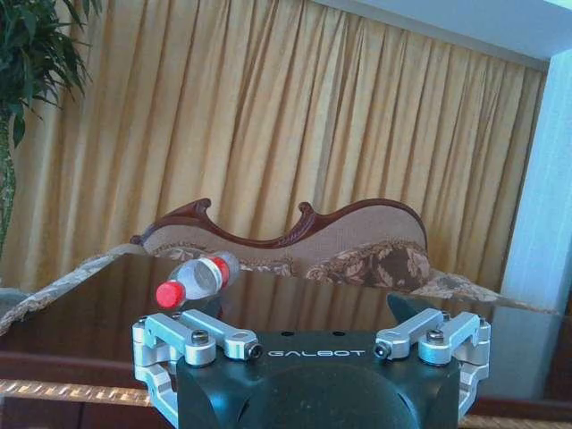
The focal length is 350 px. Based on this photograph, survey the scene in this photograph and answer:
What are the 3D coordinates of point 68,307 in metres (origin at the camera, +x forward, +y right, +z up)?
(0.430, -0.269, -0.109)

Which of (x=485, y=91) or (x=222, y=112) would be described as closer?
(x=222, y=112)

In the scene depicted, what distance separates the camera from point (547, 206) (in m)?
2.219

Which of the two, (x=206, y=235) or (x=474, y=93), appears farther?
(x=474, y=93)

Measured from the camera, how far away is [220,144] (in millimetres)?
2381

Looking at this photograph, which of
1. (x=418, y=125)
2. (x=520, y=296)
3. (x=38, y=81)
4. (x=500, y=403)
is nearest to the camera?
(x=500, y=403)

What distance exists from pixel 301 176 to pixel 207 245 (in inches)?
38.12

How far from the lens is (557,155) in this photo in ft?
7.271

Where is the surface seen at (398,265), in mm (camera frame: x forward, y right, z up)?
(1829, 575, -244)

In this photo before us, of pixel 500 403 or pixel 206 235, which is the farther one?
pixel 206 235

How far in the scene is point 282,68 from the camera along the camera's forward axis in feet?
7.983

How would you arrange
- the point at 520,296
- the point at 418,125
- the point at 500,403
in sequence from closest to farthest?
the point at 500,403 → the point at 520,296 → the point at 418,125

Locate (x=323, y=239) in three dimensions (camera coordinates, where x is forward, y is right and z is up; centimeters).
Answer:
(201.4, 20.3, -11.5)

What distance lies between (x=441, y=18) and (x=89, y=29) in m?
2.214

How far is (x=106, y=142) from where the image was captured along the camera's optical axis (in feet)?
7.440

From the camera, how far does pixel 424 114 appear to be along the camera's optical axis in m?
2.692

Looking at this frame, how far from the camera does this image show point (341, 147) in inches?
102.04

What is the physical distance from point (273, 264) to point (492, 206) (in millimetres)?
2064

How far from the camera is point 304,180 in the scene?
2.513m

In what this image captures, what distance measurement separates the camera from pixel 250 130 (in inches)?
96.85

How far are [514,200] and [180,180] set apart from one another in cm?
266.1

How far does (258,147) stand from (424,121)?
4.274 ft

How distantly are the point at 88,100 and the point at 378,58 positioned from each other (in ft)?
6.578
